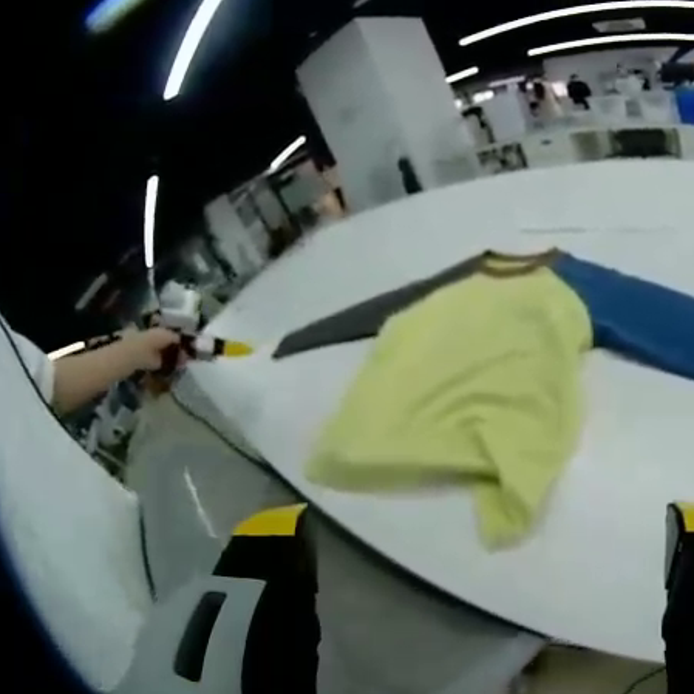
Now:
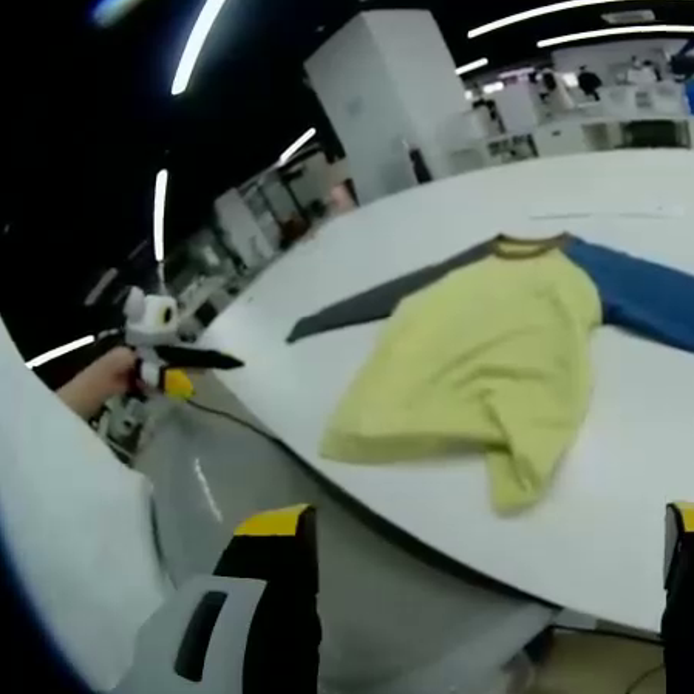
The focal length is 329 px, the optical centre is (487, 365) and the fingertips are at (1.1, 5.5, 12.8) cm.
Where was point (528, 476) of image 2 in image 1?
[517, 508]
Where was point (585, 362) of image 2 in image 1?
[575, 389]
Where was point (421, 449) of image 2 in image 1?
[408, 478]
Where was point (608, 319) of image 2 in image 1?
[599, 342]
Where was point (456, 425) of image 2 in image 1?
[444, 454]
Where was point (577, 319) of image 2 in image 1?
[567, 341]
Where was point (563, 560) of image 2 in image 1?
[554, 592]
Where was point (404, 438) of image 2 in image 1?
[391, 465]
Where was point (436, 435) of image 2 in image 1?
[424, 463]
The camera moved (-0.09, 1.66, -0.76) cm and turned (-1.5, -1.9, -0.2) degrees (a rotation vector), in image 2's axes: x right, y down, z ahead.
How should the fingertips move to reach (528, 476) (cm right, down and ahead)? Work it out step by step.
Match in image 1: (517, 508)
Lens distortion: too large to triangulate
Depth by eye ~ 22.8 cm
Right of the camera ~ 3.0 cm
Down from the camera ~ 8.0 cm
Offset = (right, down, depth) - fingertips = (3.0, 8.0, 22.8) - (1.1, 5.5, 12.8) = (1.9, 2.5, 10.0) cm
If I closed now, would that point be between the fingertips? no
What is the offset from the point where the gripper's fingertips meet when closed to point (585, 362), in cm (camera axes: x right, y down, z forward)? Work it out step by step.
Match in image 1: (575, 389)
Lens distortion: small
With the camera's turn undone = (575, 389) rotated by (1.5, 1.9, 0.2) degrees = (587, 381)
Disparity in y = 381 - 362 = 19 px
Pixels from centre = 381 - 365 = 16 px
Depth = (focal length * move down - pixels from centre * move ahead) / disparity = (329 * 1.66 - 16 * (-0.76)) / 19 = (546.14 - (-12.16)) / 19 = 558.3 / 19 = 29.4 cm
Right of the camera ~ 9.0 cm
Down from the camera ~ -0.3 cm
Offset = (right, down, depth) - fingertips = (9.0, -0.3, 29.4) - (1.1, 5.5, 12.8) = (7.9, -5.8, 16.6) cm
If I closed now, would that point be between the fingertips? no
